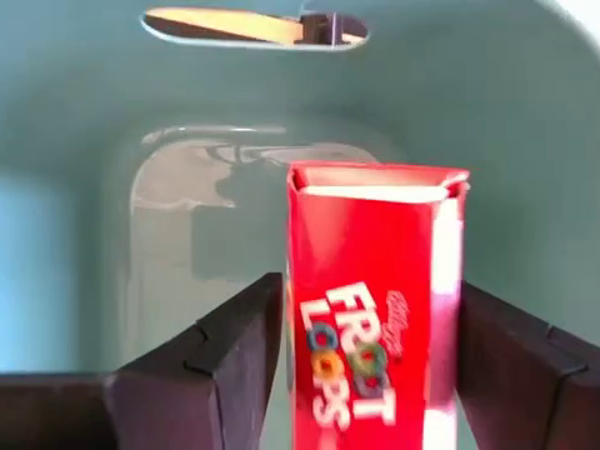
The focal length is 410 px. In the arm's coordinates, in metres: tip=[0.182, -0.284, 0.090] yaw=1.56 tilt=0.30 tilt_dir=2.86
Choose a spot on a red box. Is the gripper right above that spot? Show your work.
Red box: pixel (370, 300)
Where the gripper would land: (363, 291)
Offset right in the picture: about -0.004 m
Offset up in the picture: about 0.005 m, after correcting for the viewing angle (in raw pixels, the point is below the landing spot)
Picture right, in the arm's axes = (cos(yaw), sin(yaw)) = (cos(1.56), sin(1.56)) = (0.011, 1.000)
Picture up, in the arm's axes = (-sin(yaw), cos(yaw)) = (-1.000, 0.011)
Move = offset right * picture right + offset up * picture up = -0.004 * (0.011, 1.000) + 0.005 * (-1.000, 0.011) = (-0.005, -0.004) m
Goal = tip + move = (0.182, -0.284) + (-0.005, -0.004) = (0.177, -0.288) m
Length of the move = sqrt((-0.005)^2 + (-0.004)^2) = 0.006 m
Lined up (within 0.02 m)? 0.006 < 0.02, so yes
